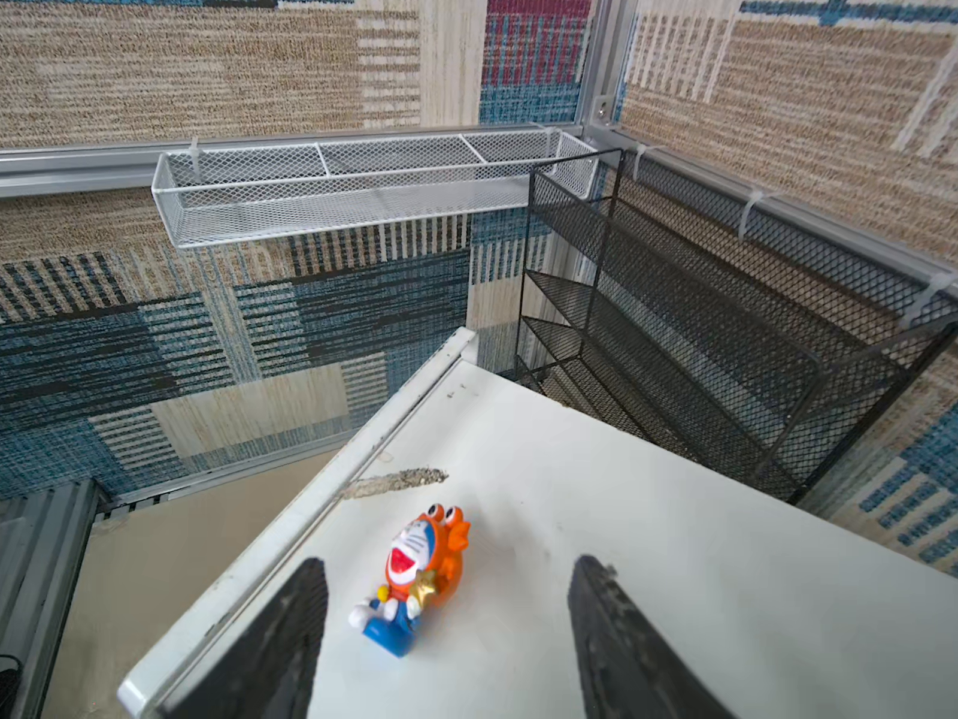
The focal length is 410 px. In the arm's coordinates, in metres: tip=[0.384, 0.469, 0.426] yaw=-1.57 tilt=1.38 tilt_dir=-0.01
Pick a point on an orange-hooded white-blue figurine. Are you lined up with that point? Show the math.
Orange-hooded white-blue figurine: pixel (426, 562)
Spot straight below the gripper: (437, 689)
Offset right in the image ≈ -0.005 m
Offset up in the image ≈ 0.027 m
Image right, in the arm's axes = (cos(yaw), sin(yaw)) = (cos(-1.57), sin(-1.57)) = (0.001, -1.000)
Image up, in the arm's axes = (-sin(yaw), cos(yaw)) = (1.000, 0.001)
Move = offset right * image right + offset up * image up = -0.005 * (0.001, -1.000) + 0.027 * (1.000, 0.001) = (0.027, 0.005) m
Target = tip + move = (0.384, 0.469) + (0.027, 0.005) = (0.411, 0.474) m
Distance to move = sqrt(0.027^2 + 0.005^2) = 0.027 m
Lined up (within 0.02 m)? 0.027 >= 0.02, so no
